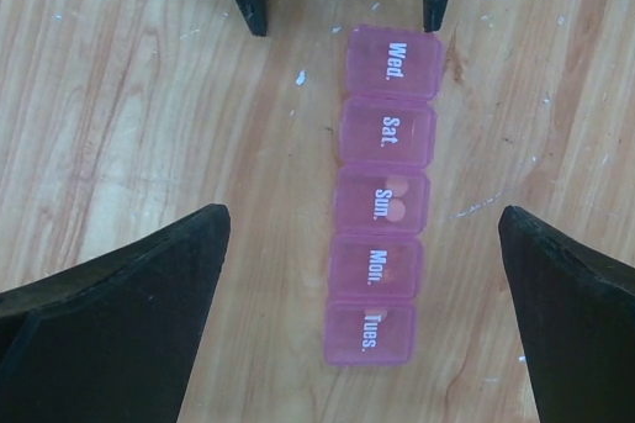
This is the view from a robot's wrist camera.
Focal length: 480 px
Operator: What's the distance from my viewpoint to the pink pill box @ (364, 334) in cm? A rough figure will do.
Robot: 22 cm
